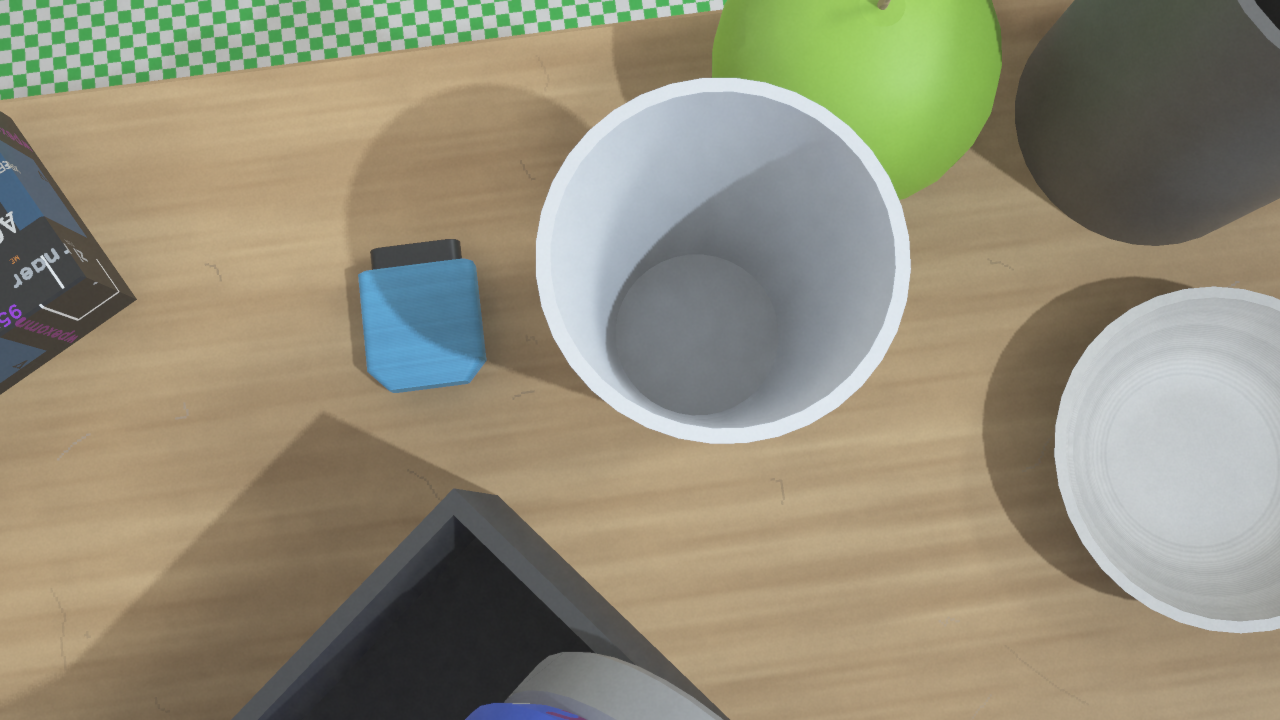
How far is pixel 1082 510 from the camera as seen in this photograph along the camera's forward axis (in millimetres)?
290

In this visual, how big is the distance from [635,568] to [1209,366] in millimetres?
173

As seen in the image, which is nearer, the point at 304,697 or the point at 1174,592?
the point at 304,697

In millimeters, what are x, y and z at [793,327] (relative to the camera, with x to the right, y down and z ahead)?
(42, -9, 293)

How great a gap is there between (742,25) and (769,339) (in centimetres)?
8.8

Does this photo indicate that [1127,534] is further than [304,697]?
Yes

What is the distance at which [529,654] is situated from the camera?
0.973ft

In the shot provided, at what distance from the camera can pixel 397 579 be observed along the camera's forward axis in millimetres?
236

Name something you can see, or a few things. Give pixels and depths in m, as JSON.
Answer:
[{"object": "bowl", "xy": [1181, 456], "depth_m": 0.304}]

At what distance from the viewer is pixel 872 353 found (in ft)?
0.70

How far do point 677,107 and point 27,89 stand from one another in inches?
53.29

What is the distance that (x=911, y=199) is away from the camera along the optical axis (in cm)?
31.9

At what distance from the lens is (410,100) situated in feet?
1.06

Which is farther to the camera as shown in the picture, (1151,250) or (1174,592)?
(1151,250)

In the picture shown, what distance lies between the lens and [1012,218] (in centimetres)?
31.8

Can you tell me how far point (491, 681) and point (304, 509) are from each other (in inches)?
2.83

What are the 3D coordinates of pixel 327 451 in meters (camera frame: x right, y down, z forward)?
(-0.089, 0.026, 0.307)

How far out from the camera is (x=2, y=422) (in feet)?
1.01
